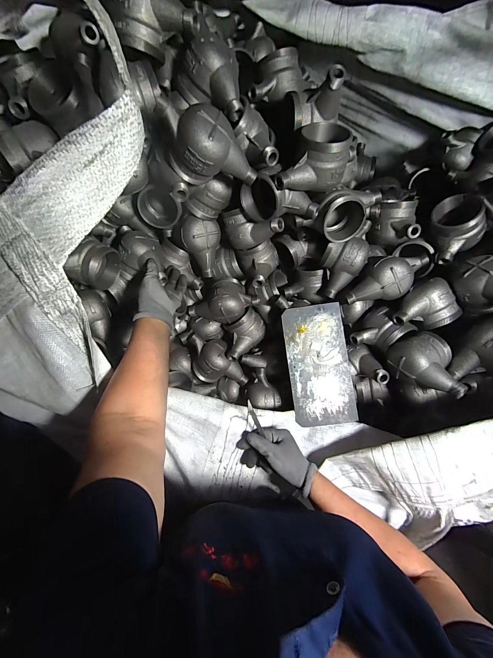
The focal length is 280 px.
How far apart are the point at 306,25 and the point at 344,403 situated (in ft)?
2.44

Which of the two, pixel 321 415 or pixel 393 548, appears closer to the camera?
pixel 393 548

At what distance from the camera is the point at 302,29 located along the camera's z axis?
55.5cm

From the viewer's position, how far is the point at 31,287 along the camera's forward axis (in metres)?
0.34

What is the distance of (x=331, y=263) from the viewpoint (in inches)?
22.15

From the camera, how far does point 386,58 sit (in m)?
0.56

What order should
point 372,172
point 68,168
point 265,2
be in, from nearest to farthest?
point 68,168 < point 265,2 < point 372,172

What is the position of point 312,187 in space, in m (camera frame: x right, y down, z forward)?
(0.109, -0.233, 0.464)

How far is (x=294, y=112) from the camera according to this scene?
1.459 feet

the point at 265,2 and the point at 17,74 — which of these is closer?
the point at 17,74

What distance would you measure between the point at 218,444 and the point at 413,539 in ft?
1.18

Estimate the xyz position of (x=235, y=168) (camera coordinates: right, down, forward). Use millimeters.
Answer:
(-16, -242, 427)

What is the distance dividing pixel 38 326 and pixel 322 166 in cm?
46.4

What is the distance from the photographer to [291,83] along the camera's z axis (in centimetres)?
51.3

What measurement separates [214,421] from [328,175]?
452 millimetres

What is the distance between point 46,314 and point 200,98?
0.41m

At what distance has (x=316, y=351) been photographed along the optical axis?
22.55 inches

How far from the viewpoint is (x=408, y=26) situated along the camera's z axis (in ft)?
1.71

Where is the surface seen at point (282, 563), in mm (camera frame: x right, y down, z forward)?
(31, 207, 249)

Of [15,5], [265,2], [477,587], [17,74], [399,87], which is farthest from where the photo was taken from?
[477,587]

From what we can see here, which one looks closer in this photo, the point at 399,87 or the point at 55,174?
the point at 55,174

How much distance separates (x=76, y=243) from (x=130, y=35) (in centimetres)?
32.5

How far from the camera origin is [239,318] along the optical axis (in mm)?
630
